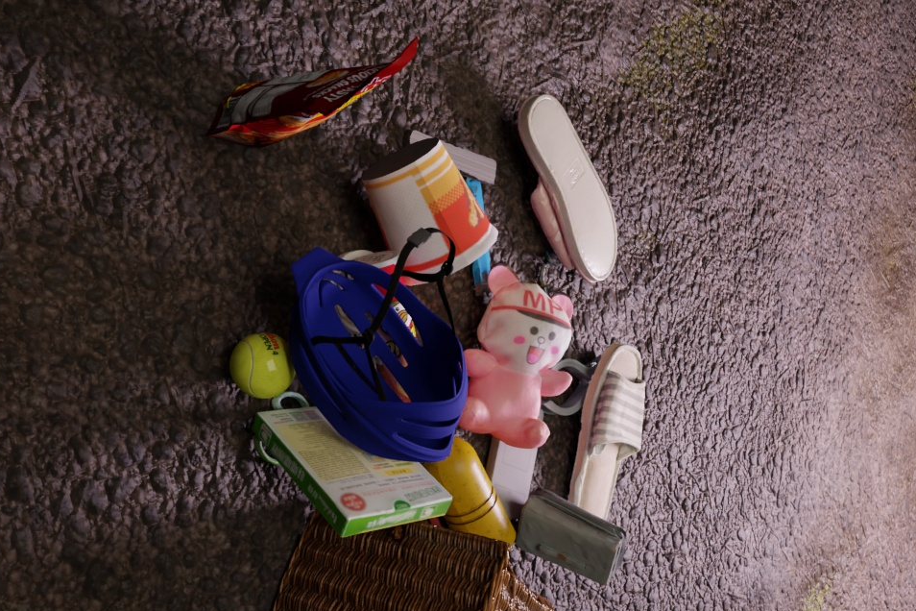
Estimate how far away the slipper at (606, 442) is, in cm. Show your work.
Opposite edges: (626, 344), (598, 517)
Physical span parallel to the image plane ≈ 24.1 cm
Span in pixels = √((626 - 598)² + (517 - 344)²) = 175 px
Focal length ≈ 880 px
Depth = focal length · physical span / span in pixels = 880 · 24.1 / 175 = 121.2 cm
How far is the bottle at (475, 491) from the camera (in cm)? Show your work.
Opposite edges: (456, 437), (510, 544)
Physical span parallel to the image plane ≈ 14.1 cm
Span in pixels = √((510 - 456)² + (544 - 437)²) = 120 px
Depth = focal length · physical span / span in pixels = 880 · 14.1 / 120 = 103.4 cm
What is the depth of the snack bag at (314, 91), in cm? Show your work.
Opposite edges: (215, 115), (407, 63)
Physical span parallel to the image plane ≈ 18.5 cm
Span in pixels = √((407 - 215)² + (115 - 63)²) = 199 px
Depth = focal length · physical span / span in pixels = 880 · 18.5 / 199 = 81.8 cm
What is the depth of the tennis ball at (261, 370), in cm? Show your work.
Opposite edges: (262, 332), (262, 399)
Physical span parallel to the image plane ≈ 6.6 cm
Span in pixels = 399 - 332 = 67 px
Depth = focal length · physical span / span in pixels = 880 · 6.6 / 67 = 86.7 cm
